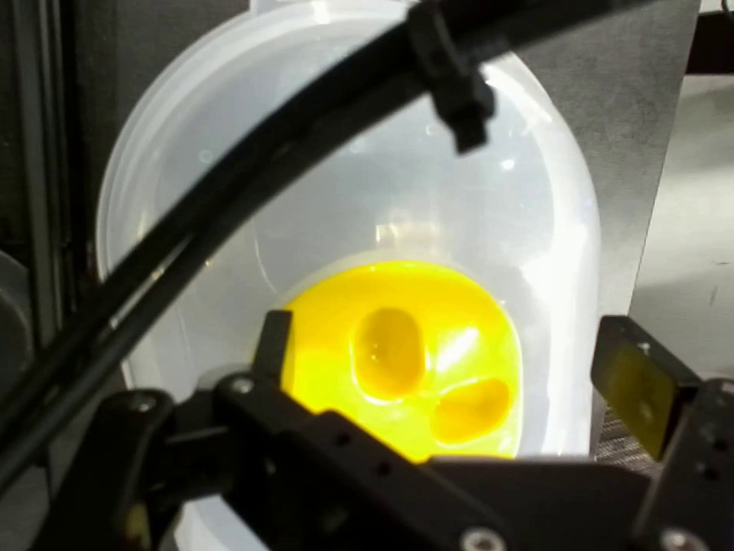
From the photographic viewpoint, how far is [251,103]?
22.5 cm

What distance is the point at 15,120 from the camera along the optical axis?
0.686 feet

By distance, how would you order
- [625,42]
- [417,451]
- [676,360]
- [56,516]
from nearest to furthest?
[56,516], [676,360], [417,451], [625,42]

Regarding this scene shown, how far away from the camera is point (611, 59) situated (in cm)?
27.0

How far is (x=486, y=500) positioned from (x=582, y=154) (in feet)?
0.76

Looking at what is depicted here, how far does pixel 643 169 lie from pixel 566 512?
0.25 meters

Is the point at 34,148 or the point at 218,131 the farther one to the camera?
the point at 218,131

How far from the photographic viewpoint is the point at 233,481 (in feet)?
0.37

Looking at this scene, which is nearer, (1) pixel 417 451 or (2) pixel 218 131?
(1) pixel 417 451

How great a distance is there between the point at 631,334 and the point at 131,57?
0.22 m

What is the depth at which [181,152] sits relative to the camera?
0.23 metres

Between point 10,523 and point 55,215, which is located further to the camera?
point 10,523

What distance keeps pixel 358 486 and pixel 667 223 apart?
4.701 ft

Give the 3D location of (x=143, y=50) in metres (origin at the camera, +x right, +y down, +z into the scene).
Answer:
(-0.094, -0.095, 0.233)

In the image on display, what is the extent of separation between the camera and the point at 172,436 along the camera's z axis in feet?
0.34

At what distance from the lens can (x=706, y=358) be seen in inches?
57.89

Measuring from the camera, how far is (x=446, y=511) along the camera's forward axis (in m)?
0.07

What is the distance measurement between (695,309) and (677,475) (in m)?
1.53

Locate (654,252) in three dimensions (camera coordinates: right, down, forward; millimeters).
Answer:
(674, -53, 1348)

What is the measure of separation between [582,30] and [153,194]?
20.8 cm

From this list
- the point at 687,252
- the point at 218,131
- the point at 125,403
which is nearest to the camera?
the point at 125,403

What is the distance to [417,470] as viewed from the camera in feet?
0.28

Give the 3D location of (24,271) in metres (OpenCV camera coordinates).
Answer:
(-0.123, -0.002, 0.197)
